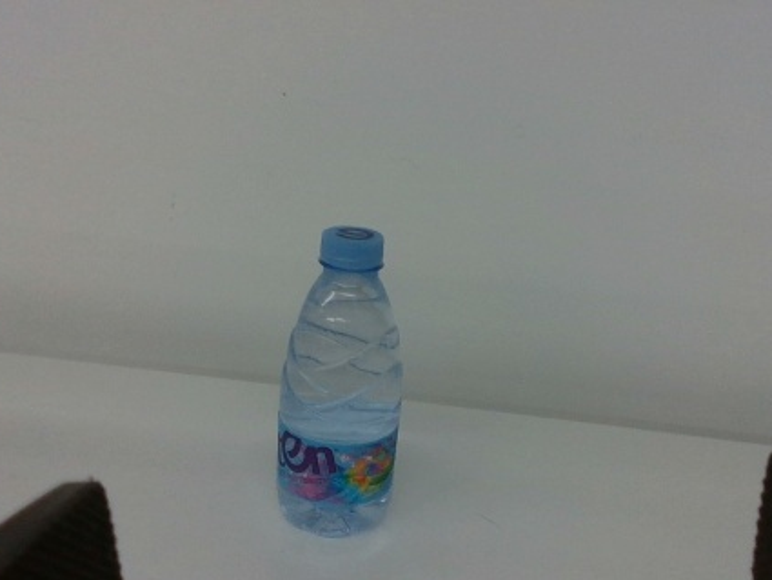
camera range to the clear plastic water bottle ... 406 millimeters.
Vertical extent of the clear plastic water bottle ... 164 millimeters.
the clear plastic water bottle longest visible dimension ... 163 millimeters.
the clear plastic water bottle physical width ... 61 millimeters.
